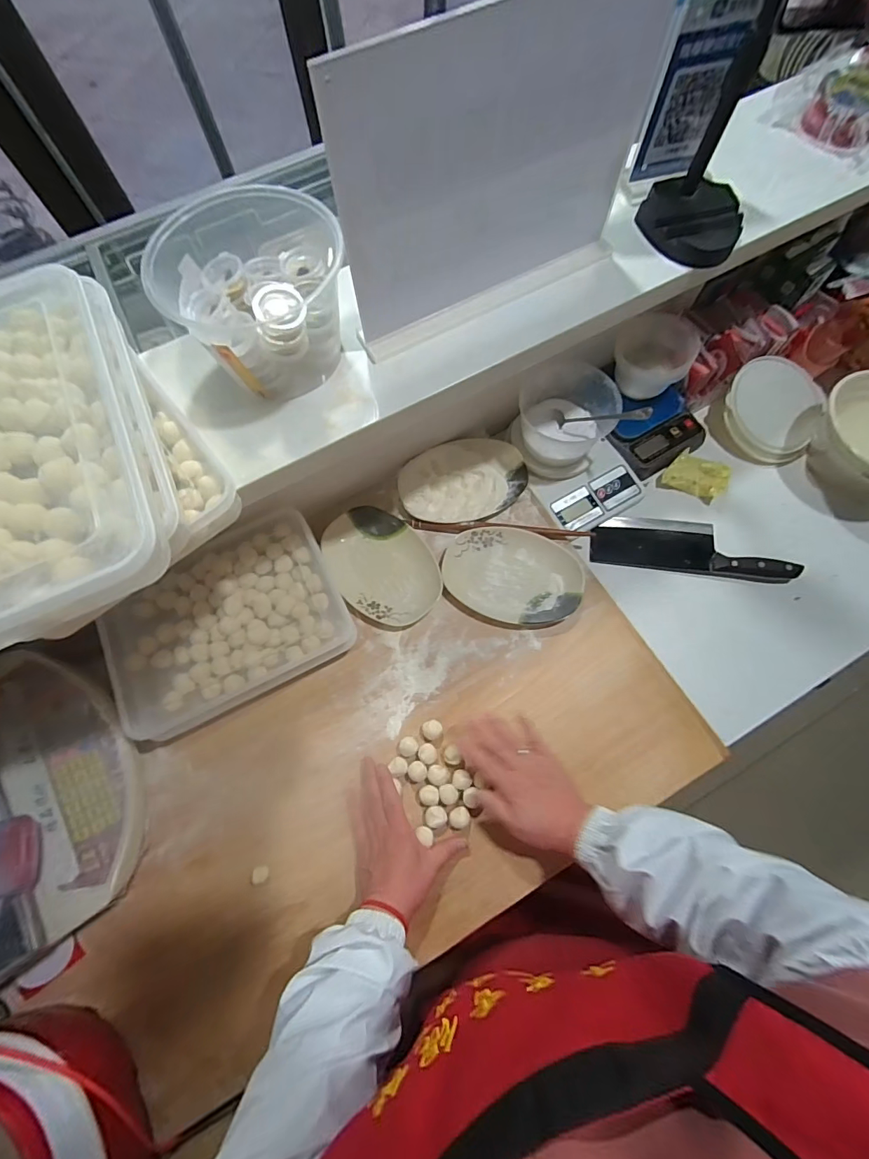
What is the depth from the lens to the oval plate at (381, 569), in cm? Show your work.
Opposite edges: (347, 512), (417, 623)
True size parallel to the image plane ~ 19.3 cm
Size in the image = sqrt((417 - 347)**2 + (623 - 512)**2) = 131 px
Focal length ~ 450 px
Distance from the camera = focal length * true size / size in the image = 450 * 19.3 / 131 = 66.3 cm
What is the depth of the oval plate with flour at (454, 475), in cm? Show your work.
Opposite edges: (396, 487), (527, 473)
True size parallel to the image plane ~ 20.5 cm
Size in the image = sqrt((527 - 396)**2 + (487 - 473)**2) = 132 px
Distance from the camera = focal length * true size / size in the image = 450 * 20.5 / 132 = 69.9 cm
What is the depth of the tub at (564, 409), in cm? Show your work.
Opposite edges: (570, 361), (570, 467)
True size parallel to the image plane ~ 16.3 cm
Size in the image = 467 - 361 = 106 px
Distance from the camera = focal length * true size / size in the image = 450 * 16.3 / 106 = 69.2 cm
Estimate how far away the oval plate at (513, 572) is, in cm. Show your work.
Opposite edges: (441, 578), (587, 578)
True size parallel to the image plane ~ 21.1 cm
Size in the image = 587 - 441 = 146 px
Distance from the camera = focal length * true size / size in the image = 450 * 21.1 / 146 = 65.0 cm
